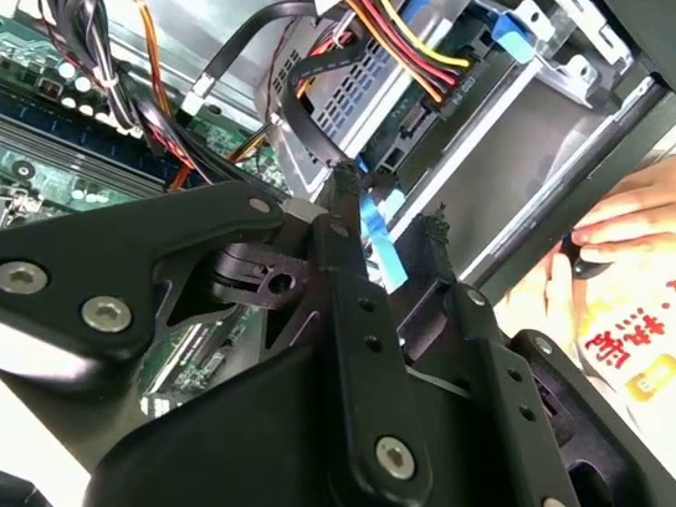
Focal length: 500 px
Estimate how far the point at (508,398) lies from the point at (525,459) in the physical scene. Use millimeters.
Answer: 13 millimeters.
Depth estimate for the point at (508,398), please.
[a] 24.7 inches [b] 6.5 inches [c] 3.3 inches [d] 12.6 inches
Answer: c
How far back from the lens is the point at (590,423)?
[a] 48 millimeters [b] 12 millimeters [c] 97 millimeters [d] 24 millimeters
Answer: c
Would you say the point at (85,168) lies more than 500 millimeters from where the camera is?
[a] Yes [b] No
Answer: b
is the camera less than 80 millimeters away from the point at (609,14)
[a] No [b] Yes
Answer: a
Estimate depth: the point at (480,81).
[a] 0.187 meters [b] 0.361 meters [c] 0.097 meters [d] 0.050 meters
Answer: a
